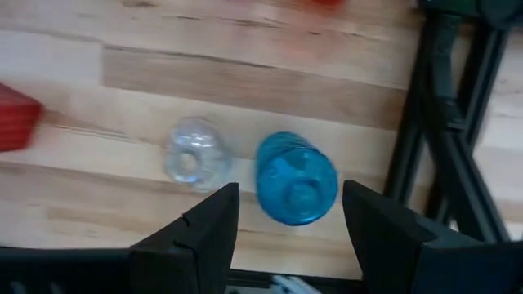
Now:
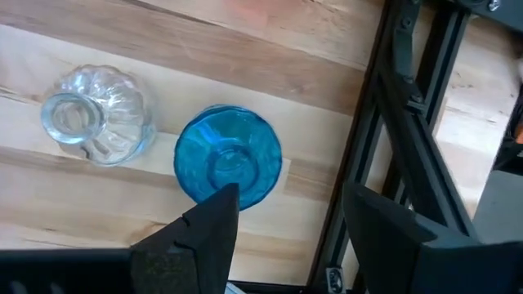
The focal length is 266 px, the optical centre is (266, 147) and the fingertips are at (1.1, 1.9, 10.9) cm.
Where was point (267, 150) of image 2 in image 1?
[326, 177]
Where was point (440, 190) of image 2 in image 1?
[477, 202]
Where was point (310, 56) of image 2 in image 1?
[355, 83]
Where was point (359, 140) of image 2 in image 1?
[404, 154]
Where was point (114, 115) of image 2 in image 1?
[209, 156]
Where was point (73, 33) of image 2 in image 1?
[167, 88]
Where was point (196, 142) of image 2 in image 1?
[274, 175]
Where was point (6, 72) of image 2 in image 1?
[123, 122]
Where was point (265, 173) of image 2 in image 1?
[326, 195]
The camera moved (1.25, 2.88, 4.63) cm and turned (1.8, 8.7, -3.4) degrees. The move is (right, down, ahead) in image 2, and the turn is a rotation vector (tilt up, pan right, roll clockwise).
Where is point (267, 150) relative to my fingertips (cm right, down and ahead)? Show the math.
In image 1: (326, 177)
Lens distortion: small
Corrected for the turn = (326, 177) rotated by (-1.8, -8.7, 3.4) degrees = (283, 187)
Shift in y = 187 - 150 = 37 px
Pixels from centre = 187 - 147 = 40 px
Depth = (focal length · move down - pixels from centre · move ahead) / shift = (266 · 2.88 - 40 · 4.63) / 37 = (766.08 - 185.2) / 37 = 580.88 / 37 = 15.7 cm
Right of the camera = (x - centre x) · depth / focal length = (267 - 266) · 15.7 / 266 = 0.1 cm
Down from the camera = (y - centre y) · depth / focal length = (150 - 147) · 15.7 / 266 = 0.2 cm
Offset = (right, down, depth) - fingertips = (0.1, 0.2, 15.7) - (1.1, 1.9, 10.9) = (-1.0, -1.7, 4.8) cm
Between the fingers? no
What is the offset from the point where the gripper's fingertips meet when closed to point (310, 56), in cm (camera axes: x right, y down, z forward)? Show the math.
In image 1: (355, 83)
Lens distortion: small
Corrected for the turn = (355, 83) rotated by (-1.8, -8.7, 3.4) degrees = (315, 98)
Shift in y = 98 - 56 = 42 px
Pixels from centre = 98 - 147 = -49 px
Depth = (focal length · move down - pixels from centre · move ahead) / shift = (266 · 2.88 - (-49) · 4.63) / 42 = (766.08 - (-226.87)) / 42 = 992.95 / 42 = 23.6 cm
Right of the camera = (x - centre x) · depth / focal length = (310 - 266) · 23.6 / 266 = 3.9 cm
Down from the camera = (y - centre y) · depth / focal length = (56 - 147) · 23.6 / 266 = -8.1 cm
Offset = (right, down, depth) - fingertips = (3.9, -8.1, 23.6) - (1.1, 1.9, 10.9) = (2.8, -10.0, 12.7) cm
Between the fingers? no
